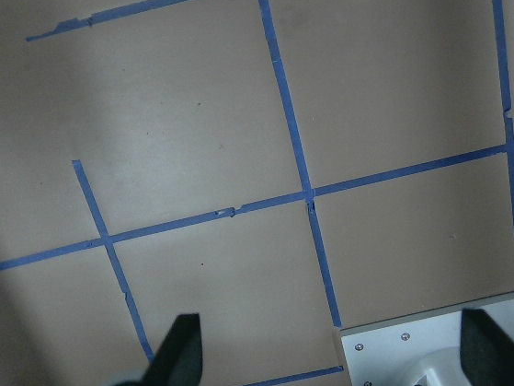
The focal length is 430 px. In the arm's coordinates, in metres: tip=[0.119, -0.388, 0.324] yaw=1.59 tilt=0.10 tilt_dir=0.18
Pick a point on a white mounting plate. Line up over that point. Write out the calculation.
White mounting plate: pixel (384, 356)
Spot straight below the gripper: (301, 155)
Error right in the picture ≈ 0.102 m
Error up in the picture ≈ -0.265 m
Picture right, in the arm's axes = (cos(yaw), sin(yaw)) = (cos(1.59), sin(1.59)) = (-0.019, 1.000)
Picture up, in the arm's axes = (-sin(yaw), cos(yaw)) = (-1.000, -0.019)
Move = error right × picture right + error up × picture up = 0.102 × (-0.019, 1.000) + (-0.265) × (-1.000, -0.019) = (0.263, 0.107) m
Goal = tip + move = (0.119, -0.388) + (0.263, 0.107) = (0.382, -0.281) m
Distance to move = √(0.263² + 0.107²) = 0.284 m
Lined up before the move (within 0.02 m)? 0.284 ≥ 0.02, so no
